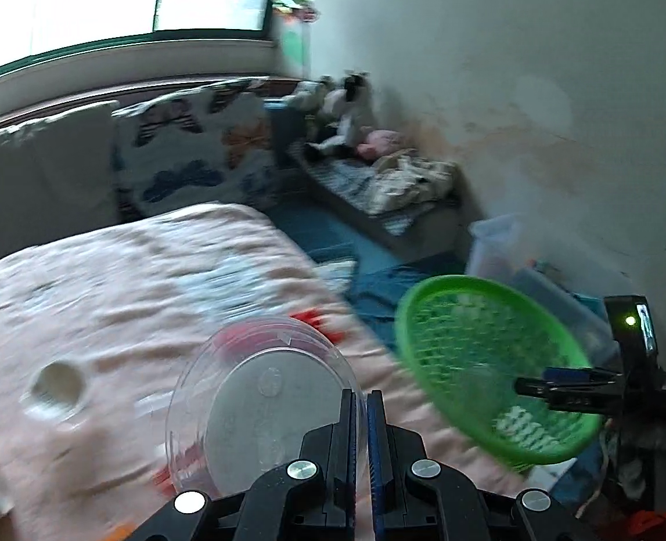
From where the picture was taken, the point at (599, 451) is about 557 mm away.
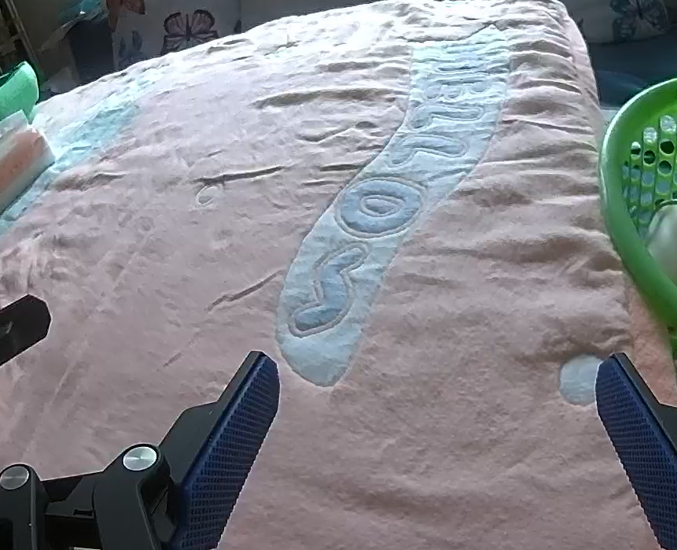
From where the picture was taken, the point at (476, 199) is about 273 mm away.
